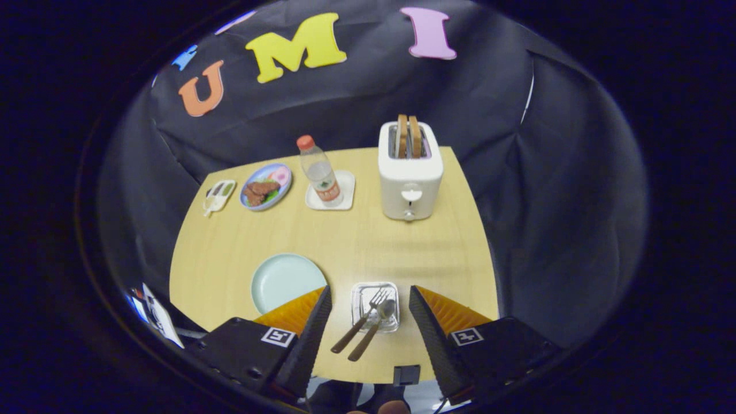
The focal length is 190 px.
Of the point at 391,160 and the point at 489,188, the one with the larger depth is the point at 489,188.
From where the picture was taken, the point at 305,181 is about 554 millimetres away.
How much farther the point at 261,202 is than the point at 406,167 from the camera: 179 millimetres.
The depth of the point at 429,268 is 357 millimetres.
The scene depth at the point at 249,279 is 365 millimetres.
